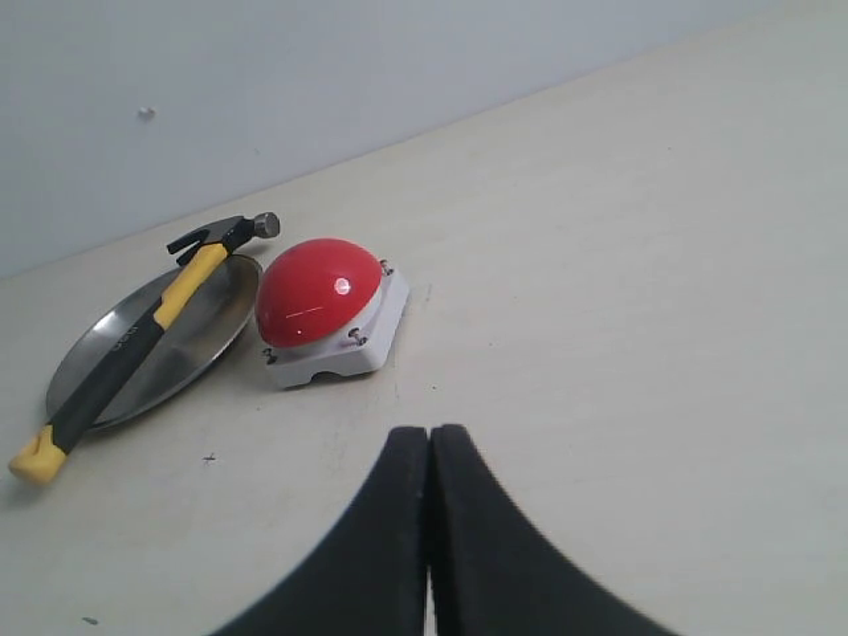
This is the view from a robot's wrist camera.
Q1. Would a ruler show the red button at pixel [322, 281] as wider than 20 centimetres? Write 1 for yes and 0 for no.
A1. 0

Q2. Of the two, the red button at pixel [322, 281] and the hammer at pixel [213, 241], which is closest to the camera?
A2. The red button

